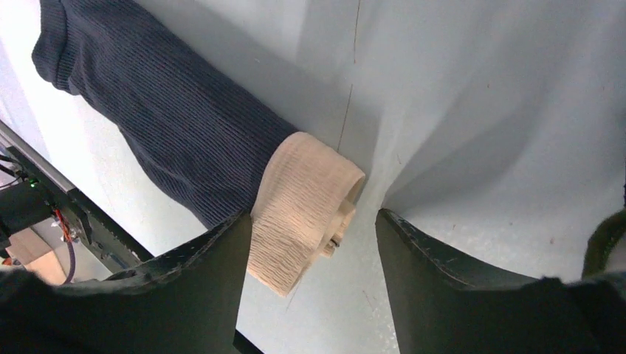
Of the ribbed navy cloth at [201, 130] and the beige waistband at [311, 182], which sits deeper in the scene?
the ribbed navy cloth
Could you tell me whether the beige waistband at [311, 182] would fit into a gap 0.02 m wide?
no
